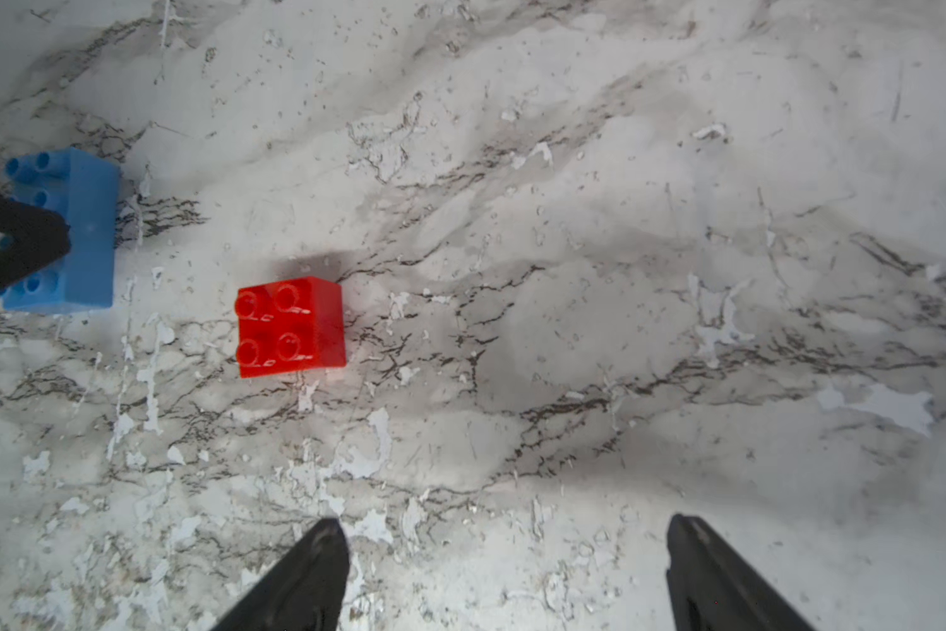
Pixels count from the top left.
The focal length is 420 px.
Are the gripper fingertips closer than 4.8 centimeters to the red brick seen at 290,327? Nope
